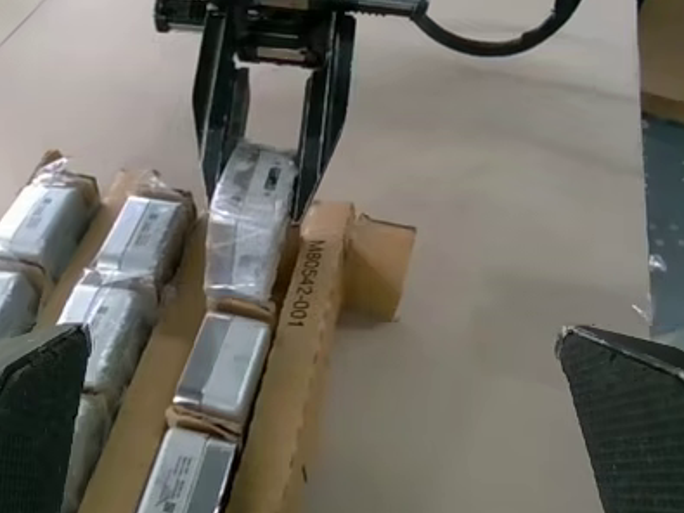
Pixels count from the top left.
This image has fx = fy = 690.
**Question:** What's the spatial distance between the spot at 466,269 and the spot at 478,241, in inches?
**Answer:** About 0.7 in.

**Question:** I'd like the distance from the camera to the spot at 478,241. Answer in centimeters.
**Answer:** About 30.3 cm.

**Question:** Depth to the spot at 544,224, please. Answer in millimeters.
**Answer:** About 315 mm.

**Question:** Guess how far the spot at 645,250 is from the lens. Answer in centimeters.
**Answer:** About 31.1 cm.

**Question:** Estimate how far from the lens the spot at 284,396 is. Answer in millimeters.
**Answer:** About 211 mm.

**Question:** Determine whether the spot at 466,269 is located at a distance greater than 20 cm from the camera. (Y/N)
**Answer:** Y.

